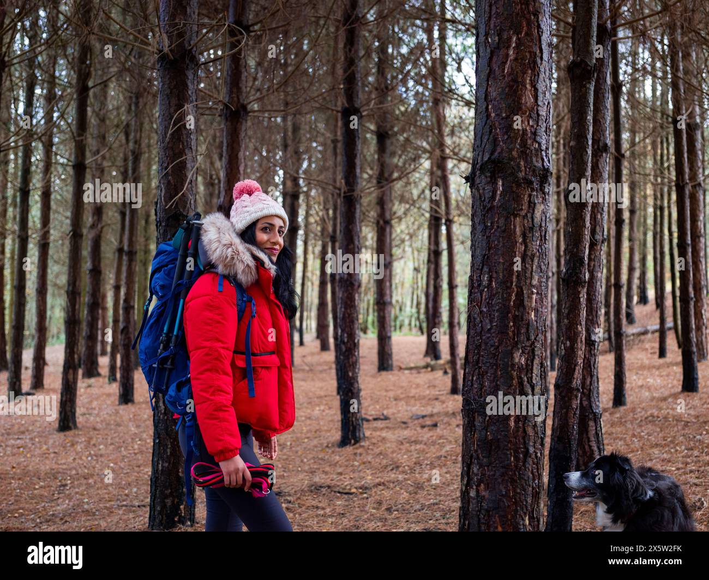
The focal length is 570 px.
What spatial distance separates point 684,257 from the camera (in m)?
9.09

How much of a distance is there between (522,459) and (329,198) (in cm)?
1498

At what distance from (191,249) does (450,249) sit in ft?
30.3

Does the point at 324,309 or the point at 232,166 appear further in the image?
the point at 324,309

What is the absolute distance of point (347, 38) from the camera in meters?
8.24

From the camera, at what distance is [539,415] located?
285cm

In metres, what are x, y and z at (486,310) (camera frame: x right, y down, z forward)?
(0.67, 0.10, 2.88)

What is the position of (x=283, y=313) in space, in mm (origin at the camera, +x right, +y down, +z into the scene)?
(-371, 121, 2965)

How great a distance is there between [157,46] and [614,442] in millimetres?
6552

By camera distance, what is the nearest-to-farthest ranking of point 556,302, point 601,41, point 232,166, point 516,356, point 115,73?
1. point 516,356
2. point 601,41
3. point 232,166
4. point 115,73
5. point 556,302

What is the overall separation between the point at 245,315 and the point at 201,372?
14.6 inches

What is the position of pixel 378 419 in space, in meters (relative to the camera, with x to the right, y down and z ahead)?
(0.43, 2.29, 10.08)

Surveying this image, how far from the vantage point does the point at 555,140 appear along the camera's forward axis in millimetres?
11547

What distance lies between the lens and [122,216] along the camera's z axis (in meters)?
14.3

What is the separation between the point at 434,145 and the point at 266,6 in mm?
5838

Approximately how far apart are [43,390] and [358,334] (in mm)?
9431

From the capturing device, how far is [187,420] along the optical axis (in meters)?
2.64

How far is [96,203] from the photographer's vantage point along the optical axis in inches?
481

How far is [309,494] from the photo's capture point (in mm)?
6434

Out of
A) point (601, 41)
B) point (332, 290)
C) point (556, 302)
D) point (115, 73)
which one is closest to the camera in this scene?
point (601, 41)

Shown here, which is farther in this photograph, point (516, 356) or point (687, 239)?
point (687, 239)

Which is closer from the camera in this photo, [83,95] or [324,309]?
[83,95]

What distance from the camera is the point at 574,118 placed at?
465 centimetres
